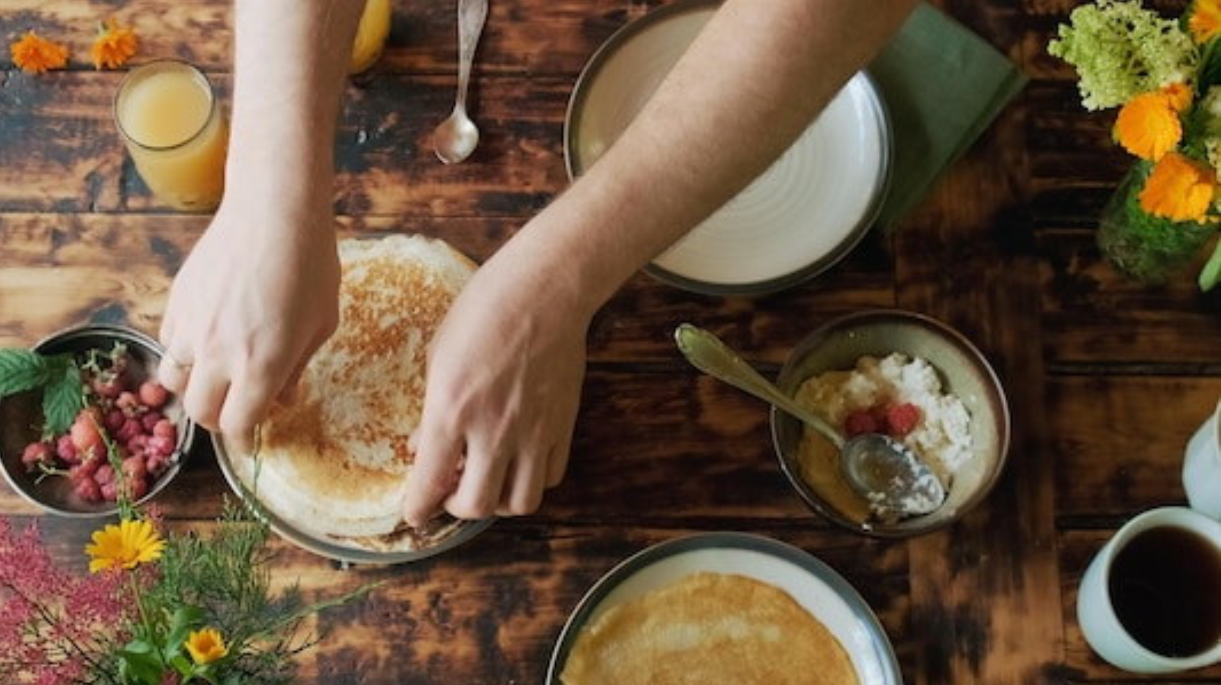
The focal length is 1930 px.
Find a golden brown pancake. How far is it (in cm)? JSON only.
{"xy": [358, 397], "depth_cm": 118.4}
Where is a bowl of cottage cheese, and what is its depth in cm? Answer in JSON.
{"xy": [899, 406], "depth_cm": 118.0}
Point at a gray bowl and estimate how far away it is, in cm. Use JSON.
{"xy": [954, 381], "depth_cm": 118.5}
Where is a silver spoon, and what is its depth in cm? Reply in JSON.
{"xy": [857, 452], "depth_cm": 116.1}
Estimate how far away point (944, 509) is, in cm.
116.2
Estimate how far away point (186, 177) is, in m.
1.209
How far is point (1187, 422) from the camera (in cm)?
120.5
